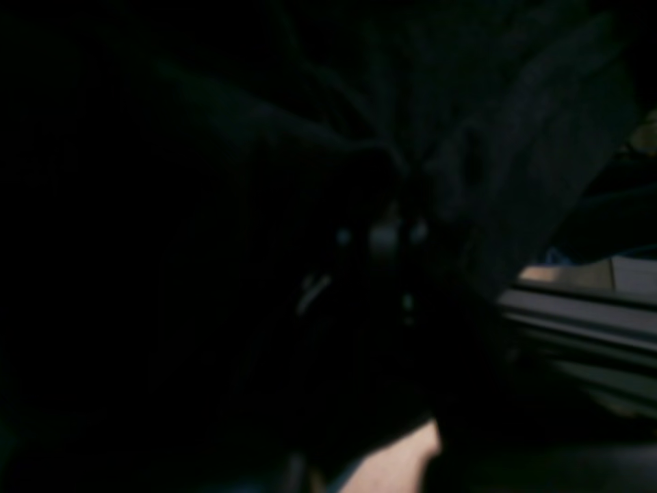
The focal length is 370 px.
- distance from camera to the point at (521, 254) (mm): 162
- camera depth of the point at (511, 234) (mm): 159
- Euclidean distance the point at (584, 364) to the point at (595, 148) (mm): 151
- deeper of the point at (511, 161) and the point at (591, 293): point at (591, 293)
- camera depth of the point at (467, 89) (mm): 143
